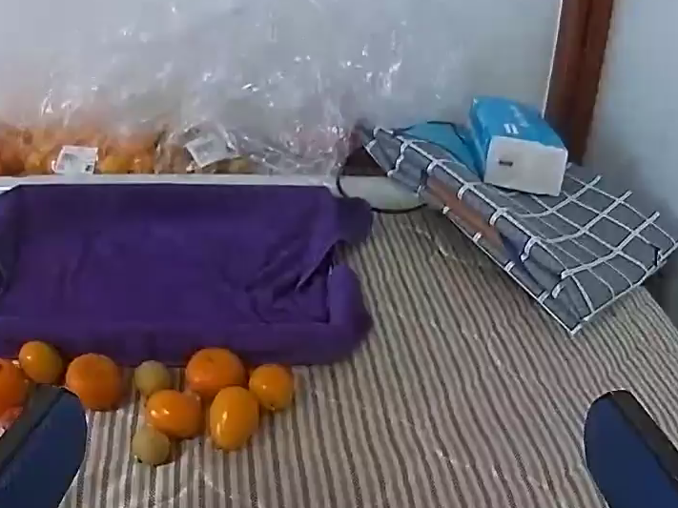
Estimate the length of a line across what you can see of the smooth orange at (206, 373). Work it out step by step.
Real span ≈ 4.1 cm
Opposite edges: (185, 384), (239, 359)
Span in the image = √((239 − 185)² + (384 − 359)²) = 60 px
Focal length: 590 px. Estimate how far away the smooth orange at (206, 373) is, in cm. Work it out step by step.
Depth = focal length × real span / span in the image = 590 × 4.1 / 60 = 40.3 cm
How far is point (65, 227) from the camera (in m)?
0.544
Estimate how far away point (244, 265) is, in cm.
51.4
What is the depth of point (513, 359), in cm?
44.3
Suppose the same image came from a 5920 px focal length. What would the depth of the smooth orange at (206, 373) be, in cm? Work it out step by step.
Depth = focal length × real span / span in the image = 5920 × 4.1 / 60 = 404.5 cm
